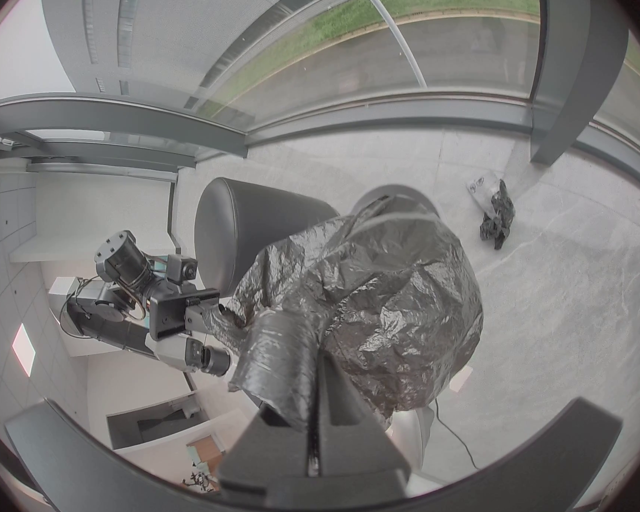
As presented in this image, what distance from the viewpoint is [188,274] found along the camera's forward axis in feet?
0.70

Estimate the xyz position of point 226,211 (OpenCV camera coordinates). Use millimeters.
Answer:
(-207, -99, 395)

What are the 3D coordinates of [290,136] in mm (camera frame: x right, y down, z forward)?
(-149, -610, 883)

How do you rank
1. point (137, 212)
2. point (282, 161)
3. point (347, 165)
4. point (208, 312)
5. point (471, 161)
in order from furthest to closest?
point (137, 212) > point (282, 161) > point (347, 165) > point (471, 161) > point (208, 312)

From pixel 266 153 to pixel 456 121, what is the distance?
97.0 centimetres

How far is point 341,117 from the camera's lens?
637mm

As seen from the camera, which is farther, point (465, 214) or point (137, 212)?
point (137, 212)

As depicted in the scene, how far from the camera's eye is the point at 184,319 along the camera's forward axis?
0.652 ft

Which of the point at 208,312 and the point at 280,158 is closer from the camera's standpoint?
the point at 208,312

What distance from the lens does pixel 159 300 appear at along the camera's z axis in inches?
6.54

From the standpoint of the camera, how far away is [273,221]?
0.46 meters

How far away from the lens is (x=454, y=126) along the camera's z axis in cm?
43.9

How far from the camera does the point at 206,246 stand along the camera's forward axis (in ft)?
1.54

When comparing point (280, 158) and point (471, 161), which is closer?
point (471, 161)

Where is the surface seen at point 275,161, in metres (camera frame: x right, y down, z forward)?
(-0.244, -0.520, 0.977)

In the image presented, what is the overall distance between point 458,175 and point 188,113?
130.1cm

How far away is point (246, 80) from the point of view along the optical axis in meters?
0.52

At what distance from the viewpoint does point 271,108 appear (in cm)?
73.9

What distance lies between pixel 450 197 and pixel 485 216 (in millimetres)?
114

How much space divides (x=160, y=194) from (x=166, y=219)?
0.50 meters

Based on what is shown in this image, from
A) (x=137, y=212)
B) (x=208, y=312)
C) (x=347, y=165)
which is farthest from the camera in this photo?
(x=137, y=212)

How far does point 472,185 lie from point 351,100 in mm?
510

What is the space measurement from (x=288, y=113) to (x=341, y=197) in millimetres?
514
